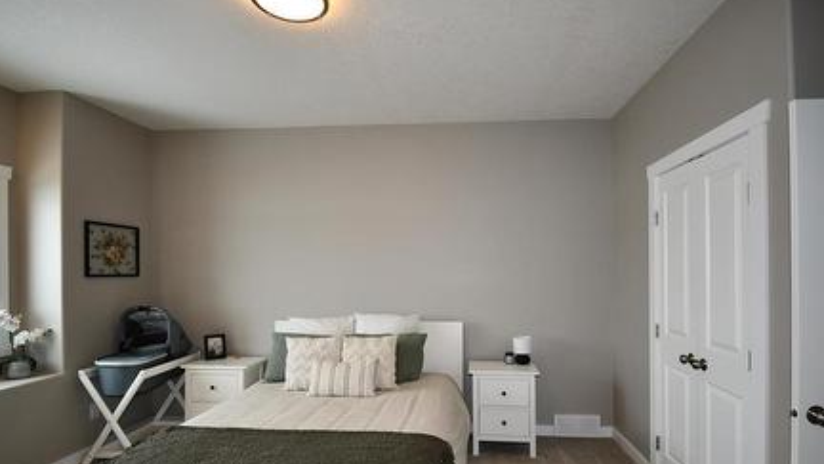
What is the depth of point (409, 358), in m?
3.08
